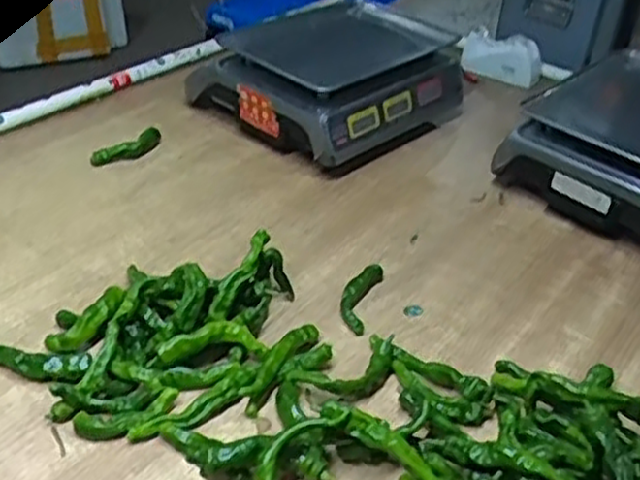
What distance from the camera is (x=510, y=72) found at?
5.179 ft

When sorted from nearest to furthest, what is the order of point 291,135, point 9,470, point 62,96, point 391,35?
1. point 9,470
2. point 291,135
3. point 62,96
4. point 391,35

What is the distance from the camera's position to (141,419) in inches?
28.25

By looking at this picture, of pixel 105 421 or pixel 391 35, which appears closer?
pixel 105 421

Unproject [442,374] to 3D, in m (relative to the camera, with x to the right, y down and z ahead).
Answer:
(0.126, 0.138, 0.776)

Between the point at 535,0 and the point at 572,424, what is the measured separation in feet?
4.210

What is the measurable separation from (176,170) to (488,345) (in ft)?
1.766

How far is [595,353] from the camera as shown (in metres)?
0.844

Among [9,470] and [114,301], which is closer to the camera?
[9,470]

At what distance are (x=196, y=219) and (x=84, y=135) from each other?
0.311 metres

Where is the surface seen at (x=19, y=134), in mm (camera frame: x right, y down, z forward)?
(-462, -163, 1206)

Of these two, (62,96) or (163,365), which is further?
(62,96)

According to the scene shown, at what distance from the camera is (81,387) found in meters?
0.743

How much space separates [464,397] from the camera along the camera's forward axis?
75.9 centimetres

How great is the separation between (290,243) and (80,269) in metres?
0.258

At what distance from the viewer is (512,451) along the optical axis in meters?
0.634

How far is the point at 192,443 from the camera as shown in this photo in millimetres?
693

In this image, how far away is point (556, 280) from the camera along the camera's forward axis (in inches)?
37.79

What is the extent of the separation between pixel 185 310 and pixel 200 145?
470 mm

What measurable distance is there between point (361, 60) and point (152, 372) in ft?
2.754

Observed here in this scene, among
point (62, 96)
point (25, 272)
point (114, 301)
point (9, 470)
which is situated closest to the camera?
point (9, 470)

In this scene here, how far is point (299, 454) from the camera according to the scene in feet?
2.223

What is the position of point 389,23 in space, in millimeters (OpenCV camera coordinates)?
(130, -403, 1419)
